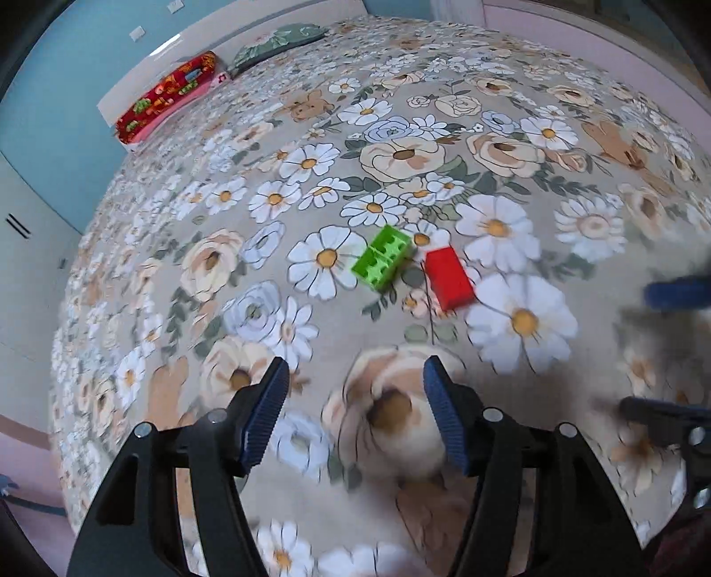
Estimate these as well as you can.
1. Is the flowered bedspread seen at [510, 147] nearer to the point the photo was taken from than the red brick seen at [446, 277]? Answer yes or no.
no
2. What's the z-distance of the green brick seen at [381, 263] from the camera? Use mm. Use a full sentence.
The range from the camera to the green brick seen at [381, 263] is 184 millimeters.
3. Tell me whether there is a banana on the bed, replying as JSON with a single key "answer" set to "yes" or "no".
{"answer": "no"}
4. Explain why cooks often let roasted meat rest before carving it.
Resting helps the meat hold on to its juices, so less runs out when it is cut.
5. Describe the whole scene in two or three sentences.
Two small blocks, one green and one red, lie close together on a large floral-patterned cloth that looks like a bedspread. Dark gripper fingers reach in from the bottom of the view, and more dark gripper parts show at the right edge. In the background are a red patterned item, a green patterned item, a pale headboard and a blue wall.
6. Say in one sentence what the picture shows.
The picture shows a gripper's view of a green block and a red block lying on a flower-patterned bedspread.
